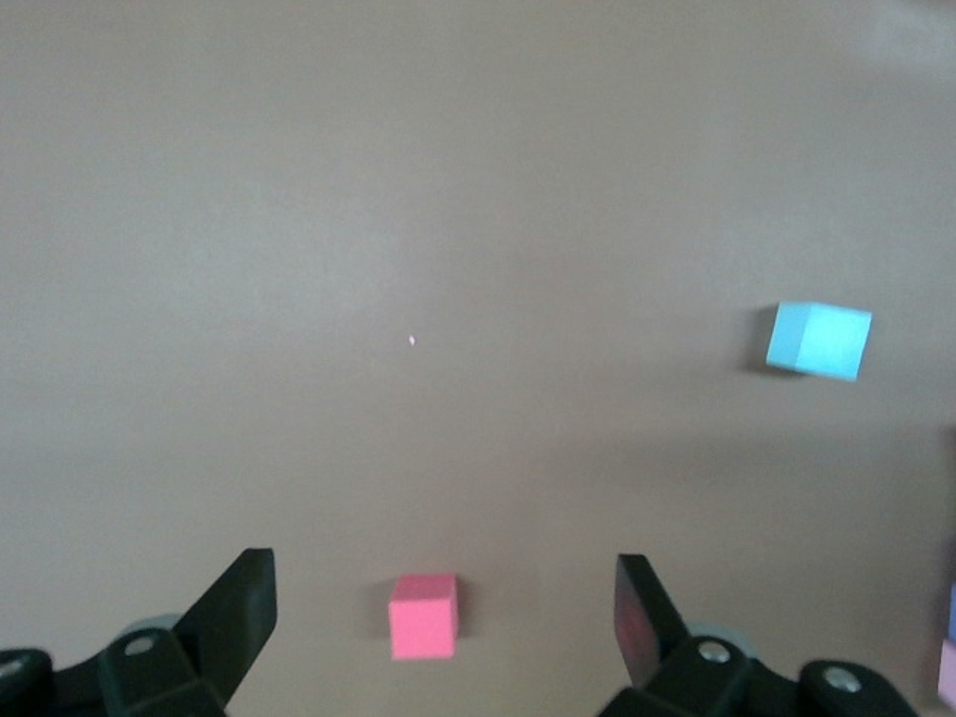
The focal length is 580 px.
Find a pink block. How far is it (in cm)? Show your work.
Pixel: (423, 605)
Opposite edges: (421, 575), (425, 658)
Size in pixels = sqrt((425 - 421)^2 + (658 - 575)^2) = 83 px
Real size ≈ 8.0 cm
Depth = focal length * real size / size in pixels = 580 * 8.0 / 83 = 55.9 cm
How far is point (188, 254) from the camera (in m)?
0.594
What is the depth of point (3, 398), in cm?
61.0
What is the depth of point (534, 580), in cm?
62.3
